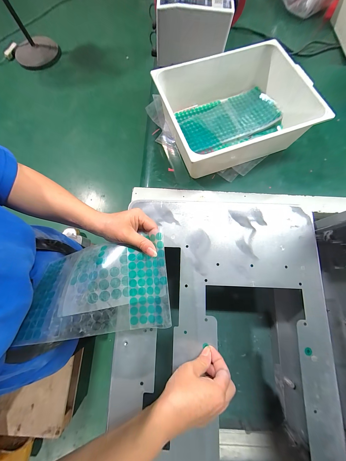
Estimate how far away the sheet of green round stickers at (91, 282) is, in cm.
26.8
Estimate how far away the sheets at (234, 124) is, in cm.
52.6
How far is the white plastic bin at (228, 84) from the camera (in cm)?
46.9
